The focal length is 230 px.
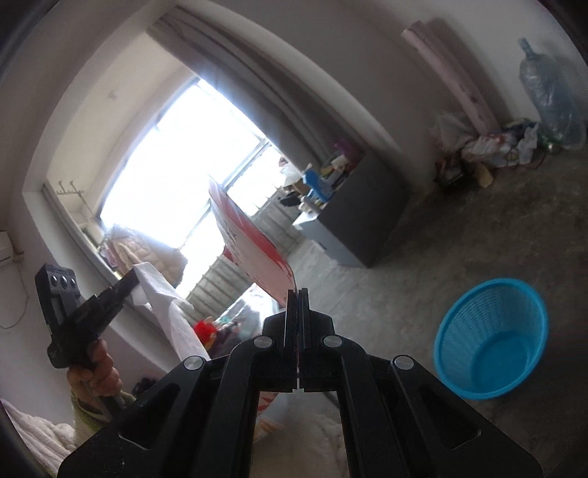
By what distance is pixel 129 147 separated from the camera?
2.13 metres

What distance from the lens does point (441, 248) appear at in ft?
2.62

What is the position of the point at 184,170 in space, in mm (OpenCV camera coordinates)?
(-1328, -819, 2239)

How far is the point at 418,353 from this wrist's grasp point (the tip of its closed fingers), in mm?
661

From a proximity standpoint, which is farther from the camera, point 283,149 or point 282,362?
point 283,149

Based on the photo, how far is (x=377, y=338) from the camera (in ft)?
2.52

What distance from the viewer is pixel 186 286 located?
2.44 meters

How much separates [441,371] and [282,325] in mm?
423

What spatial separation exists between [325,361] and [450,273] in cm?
81.0

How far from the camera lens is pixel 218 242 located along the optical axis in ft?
7.96

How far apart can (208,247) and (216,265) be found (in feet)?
0.74

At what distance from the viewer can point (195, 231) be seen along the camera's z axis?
7.725 ft

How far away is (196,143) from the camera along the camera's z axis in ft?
7.29

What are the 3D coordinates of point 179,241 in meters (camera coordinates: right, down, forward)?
(-1.398, -0.009, 2.321)

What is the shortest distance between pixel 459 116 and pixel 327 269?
1290 millimetres

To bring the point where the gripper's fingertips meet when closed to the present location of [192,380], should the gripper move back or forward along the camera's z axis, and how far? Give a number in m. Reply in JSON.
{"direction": "back", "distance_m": 0.073}

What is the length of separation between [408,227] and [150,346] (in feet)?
6.04

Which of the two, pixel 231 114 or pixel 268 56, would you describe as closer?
pixel 268 56

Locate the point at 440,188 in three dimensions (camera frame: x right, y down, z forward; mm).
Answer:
(776, -302, 1051)

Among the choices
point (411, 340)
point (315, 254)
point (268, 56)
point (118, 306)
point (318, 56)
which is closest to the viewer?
point (118, 306)

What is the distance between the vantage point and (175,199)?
2256mm

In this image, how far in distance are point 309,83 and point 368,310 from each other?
1.28m

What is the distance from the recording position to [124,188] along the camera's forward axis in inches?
82.35

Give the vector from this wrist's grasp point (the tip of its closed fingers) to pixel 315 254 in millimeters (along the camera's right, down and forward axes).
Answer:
(121, 67, 1751)

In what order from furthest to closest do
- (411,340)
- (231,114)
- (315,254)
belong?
(231,114) > (315,254) > (411,340)

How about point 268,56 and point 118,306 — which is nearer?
point 118,306

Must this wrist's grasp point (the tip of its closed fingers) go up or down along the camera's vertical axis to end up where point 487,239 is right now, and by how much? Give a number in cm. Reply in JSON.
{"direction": "up", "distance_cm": 4.6}
